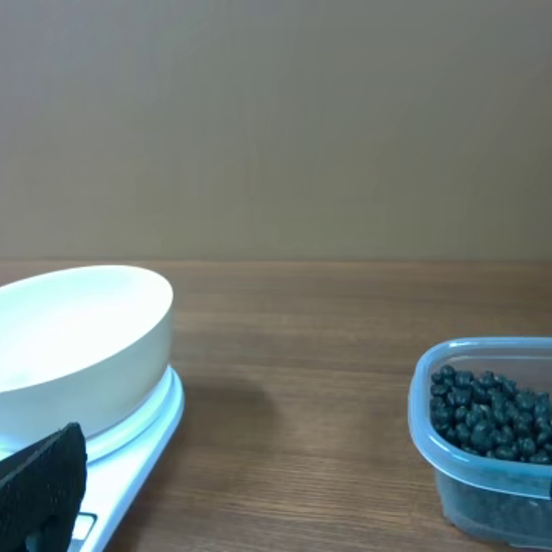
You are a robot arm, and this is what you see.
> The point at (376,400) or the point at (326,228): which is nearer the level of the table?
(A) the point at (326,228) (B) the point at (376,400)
(B) the point at (376,400)
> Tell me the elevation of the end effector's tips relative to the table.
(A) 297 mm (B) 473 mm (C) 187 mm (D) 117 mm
(C) 187 mm
